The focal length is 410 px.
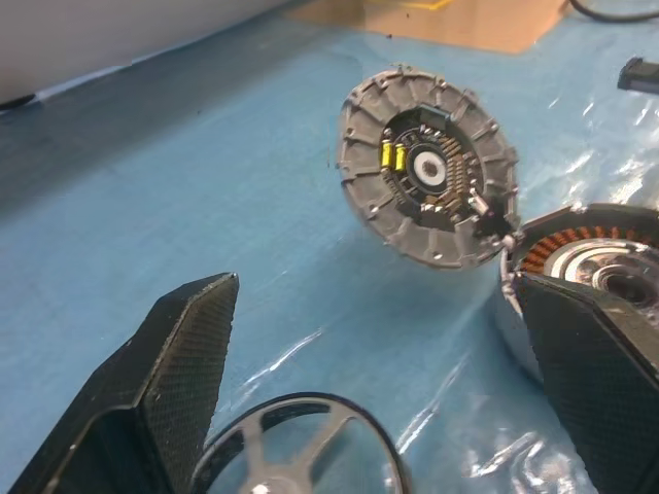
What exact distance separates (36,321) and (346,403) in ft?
0.597

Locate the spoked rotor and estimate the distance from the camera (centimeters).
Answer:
[298,453], 15.4 centimeters

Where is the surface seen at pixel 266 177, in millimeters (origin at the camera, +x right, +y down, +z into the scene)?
(-48, -53, 291)

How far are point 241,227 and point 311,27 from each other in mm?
393

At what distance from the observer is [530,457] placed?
0.142 metres

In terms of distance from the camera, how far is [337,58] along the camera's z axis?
0.439 meters

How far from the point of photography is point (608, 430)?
0.067 meters

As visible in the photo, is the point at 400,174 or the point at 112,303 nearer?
the point at 400,174

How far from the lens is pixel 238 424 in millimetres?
149

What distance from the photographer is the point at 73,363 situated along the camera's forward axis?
0.650 ft

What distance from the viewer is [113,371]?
63 mm

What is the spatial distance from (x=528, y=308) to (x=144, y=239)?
237mm

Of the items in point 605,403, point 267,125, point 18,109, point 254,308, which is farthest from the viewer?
point 18,109

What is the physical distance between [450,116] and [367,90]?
0.141 ft

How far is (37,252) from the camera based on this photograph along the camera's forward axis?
26.5cm

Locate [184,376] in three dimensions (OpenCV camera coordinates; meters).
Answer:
(-0.026, 0.023, 0.072)

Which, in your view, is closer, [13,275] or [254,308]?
[254,308]

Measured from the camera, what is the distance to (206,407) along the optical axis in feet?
0.268
